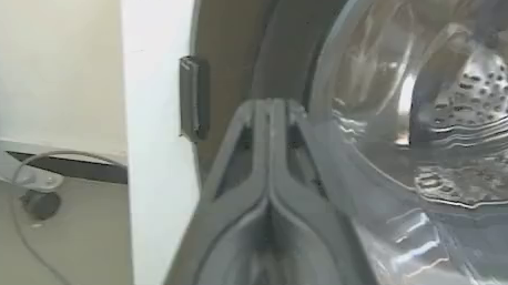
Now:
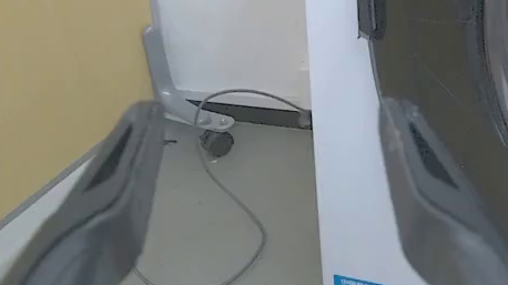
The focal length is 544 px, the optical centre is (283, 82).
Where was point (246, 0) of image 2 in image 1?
[83, 48]
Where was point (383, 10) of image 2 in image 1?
[207, 111]
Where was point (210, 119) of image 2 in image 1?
[34, 176]
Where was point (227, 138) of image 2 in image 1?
[54, 199]
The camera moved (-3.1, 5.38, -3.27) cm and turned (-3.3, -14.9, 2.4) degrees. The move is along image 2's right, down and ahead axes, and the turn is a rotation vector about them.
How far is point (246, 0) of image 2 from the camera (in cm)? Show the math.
Match in image 1: (83, 48)
Lens distortion: small
With the camera's turn undone = (83, 48) rotated by (3.3, 14.9, -2.4) degrees = (230, 24)
Disparity in y = 24 - 0 = 24 px
Pixels from centre = 24 - 82 = -58 px
Depth = (focal length * move down - pixels from centre * move ahead) / disparity = (544 * 5.38 - (-58) * (-3.27)) / 24 = (2926.72 - 189.66) / 24 = 2737.06 / 24 = 114.0 cm
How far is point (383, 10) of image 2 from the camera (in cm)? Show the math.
Match in image 1: (207, 111)
Lens distortion: small
With the camera's turn undone = (207, 111) rotated by (3.3, 14.9, -2.4) degrees = (350, 80)
Disparity in y = 80 - 10 = 70 px
Pixels from centre = 80 - 82 = -2 px
Depth = (focal length * move down - pixels from centre * move ahead) / disparity = (544 * 5.38 - (-2) * (-3.27)) / 70 = (2926.72 - 6.54) / 70 = 2920.18 / 70 = 41.7 cm
